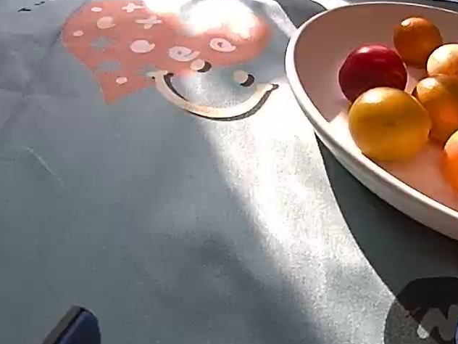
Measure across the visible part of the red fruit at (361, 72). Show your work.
Actual span ≈ 3.9 cm
Opposite edges: (338, 78), (404, 62)
Apparent span = √((404 − 338)² + (78 − 62)²) = 68 px
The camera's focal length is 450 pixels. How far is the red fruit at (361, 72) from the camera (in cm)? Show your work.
Depth = focal length × actual span / apparent span = 450 × 3.9 / 68 = 25.8 cm
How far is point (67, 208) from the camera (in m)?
0.189
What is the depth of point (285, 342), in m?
0.159
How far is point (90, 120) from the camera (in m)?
0.231
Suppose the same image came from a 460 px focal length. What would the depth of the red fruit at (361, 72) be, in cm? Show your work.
Depth = focal length × actual span / apparent span = 460 × 3.9 / 68 = 26.4 cm
